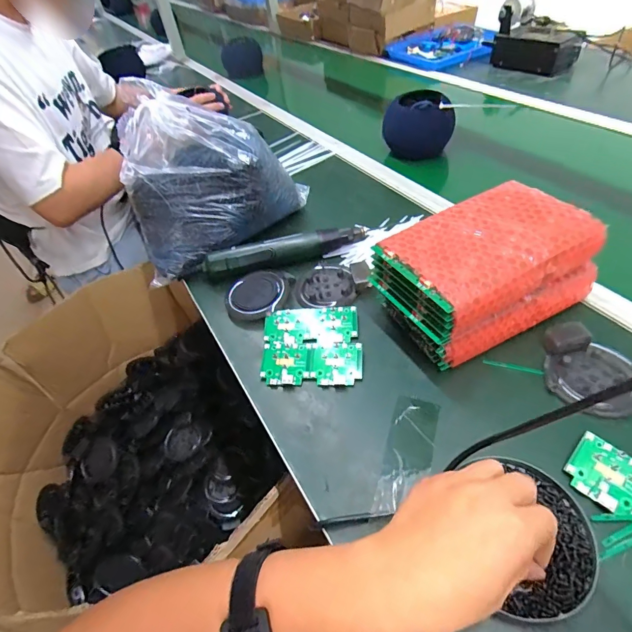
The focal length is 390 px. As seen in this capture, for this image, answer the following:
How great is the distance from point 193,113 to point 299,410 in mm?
465

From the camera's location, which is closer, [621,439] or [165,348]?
[621,439]

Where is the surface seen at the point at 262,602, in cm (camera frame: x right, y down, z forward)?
(-3.5, 18.6, 25.3)

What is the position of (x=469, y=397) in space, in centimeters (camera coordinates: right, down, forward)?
(16.1, 8.5, 41.0)

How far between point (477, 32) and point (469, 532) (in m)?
1.434

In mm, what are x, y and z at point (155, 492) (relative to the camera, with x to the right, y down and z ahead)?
(-356, 391, 867)

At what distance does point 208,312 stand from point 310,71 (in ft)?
5.325

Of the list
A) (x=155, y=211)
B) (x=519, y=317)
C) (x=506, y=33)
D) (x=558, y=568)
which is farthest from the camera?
(x=506, y=33)

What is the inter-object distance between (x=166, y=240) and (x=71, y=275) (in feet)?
1.701

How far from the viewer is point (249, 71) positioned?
1312 mm

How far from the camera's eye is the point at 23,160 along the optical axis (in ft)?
2.454

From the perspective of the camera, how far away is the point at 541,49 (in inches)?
38.45

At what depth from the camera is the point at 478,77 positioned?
1.083 metres

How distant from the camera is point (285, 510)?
51.1cm

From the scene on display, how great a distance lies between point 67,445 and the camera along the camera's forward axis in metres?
0.867

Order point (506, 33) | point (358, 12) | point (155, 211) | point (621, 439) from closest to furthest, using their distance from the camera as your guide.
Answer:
point (621, 439), point (155, 211), point (506, 33), point (358, 12)

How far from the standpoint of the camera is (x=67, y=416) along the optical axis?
0.875 m

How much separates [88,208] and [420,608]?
0.862 metres

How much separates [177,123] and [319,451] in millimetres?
497

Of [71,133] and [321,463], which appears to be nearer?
[321,463]

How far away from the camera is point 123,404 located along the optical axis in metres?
0.918

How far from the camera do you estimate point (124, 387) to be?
0.927m

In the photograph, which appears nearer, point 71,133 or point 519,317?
point 519,317
